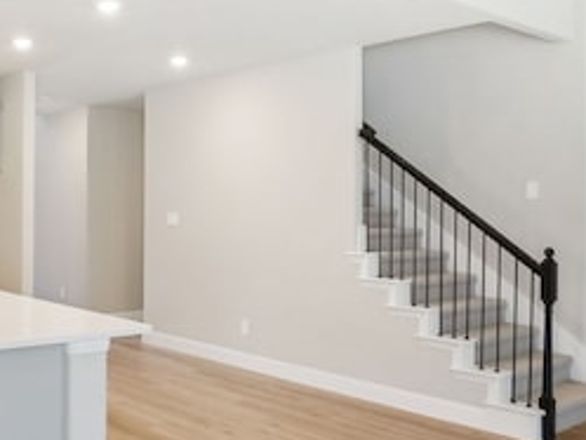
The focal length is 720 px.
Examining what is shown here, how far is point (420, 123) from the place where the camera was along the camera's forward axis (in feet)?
20.6

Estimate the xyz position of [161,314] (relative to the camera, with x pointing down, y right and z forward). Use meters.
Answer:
(0.91, -1.29, 6.93)

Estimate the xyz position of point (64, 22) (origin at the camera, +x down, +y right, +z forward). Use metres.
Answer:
(-1.27, -1.46, 4.42)

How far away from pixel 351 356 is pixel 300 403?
0.56m

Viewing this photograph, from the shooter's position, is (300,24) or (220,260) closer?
(300,24)

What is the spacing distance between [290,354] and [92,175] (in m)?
3.24

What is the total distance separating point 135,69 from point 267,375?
277cm

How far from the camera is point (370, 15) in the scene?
4638mm

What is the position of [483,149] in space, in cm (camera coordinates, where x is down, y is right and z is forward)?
(-54, 137, 589)

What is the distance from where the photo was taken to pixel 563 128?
18.0 ft

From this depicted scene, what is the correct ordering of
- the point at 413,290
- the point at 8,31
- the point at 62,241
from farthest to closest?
1. the point at 62,241
2. the point at 413,290
3. the point at 8,31

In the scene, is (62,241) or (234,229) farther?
(62,241)

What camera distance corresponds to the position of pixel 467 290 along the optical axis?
594cm

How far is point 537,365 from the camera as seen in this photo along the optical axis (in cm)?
532

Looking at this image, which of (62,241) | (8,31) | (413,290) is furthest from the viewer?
(62,241)

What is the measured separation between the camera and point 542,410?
4732 millimetres

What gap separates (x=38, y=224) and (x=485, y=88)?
5262mm

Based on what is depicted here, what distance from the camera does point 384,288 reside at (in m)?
5.36

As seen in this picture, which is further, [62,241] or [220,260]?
[62,241]

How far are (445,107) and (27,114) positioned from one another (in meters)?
3.44

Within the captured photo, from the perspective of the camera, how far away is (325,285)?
567 centimetres

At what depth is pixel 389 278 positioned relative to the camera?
5.51 metres

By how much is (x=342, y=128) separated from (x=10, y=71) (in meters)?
2.86
